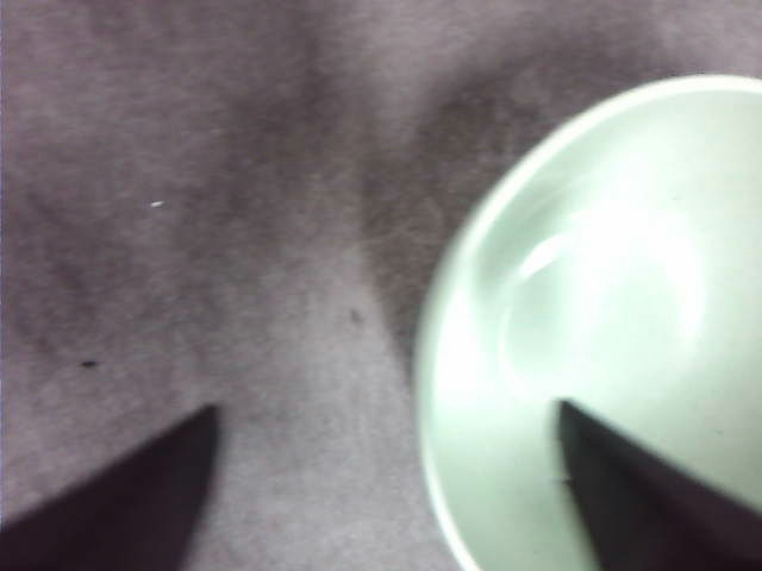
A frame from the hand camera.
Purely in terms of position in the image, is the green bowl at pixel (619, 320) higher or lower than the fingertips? higher
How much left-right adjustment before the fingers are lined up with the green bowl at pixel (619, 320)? right: 72 millimeters
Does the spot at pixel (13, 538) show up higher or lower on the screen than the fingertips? lower
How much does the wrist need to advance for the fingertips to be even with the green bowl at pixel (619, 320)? about 53 millimeters
